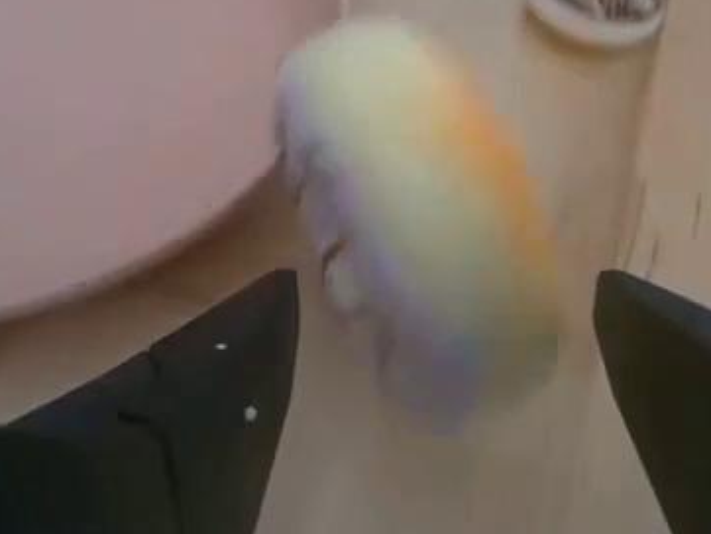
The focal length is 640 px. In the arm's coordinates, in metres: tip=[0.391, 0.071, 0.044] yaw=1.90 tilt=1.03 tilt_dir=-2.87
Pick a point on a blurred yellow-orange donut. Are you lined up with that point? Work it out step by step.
Blurred yellow-orange donut: pixel (421, 234)
Going straight down, the gripper lands at: (459, 298)
Offset right in the image ≈ -0.009 m
Offset up in the image ≈ 0.003 m
Image right, in the arm's axes = (cos(yaw), sin(yaw)) = (cos(1.90), sin(1.90)) = (-0.323, 0.946)
Image up, in the arm's axes = (-sin(yaw), cos(yaw)) = (-0.946, -0.323)
Move = offset right × image right + offset up × image up = -0.009 × (-0.323, 0.946) + 0.003 × (-0.946, -0.323) = (0.000, -0.009) m
New position = tip + move = (0.391, 0.071) + (0.000, -0.009) = (0.391, 0.062) m
Length of the move = √(0.000² + (-0.009)²) = 0.009 m
Lined up (within 0.02 m)? 0.009 < 0.02, so yes
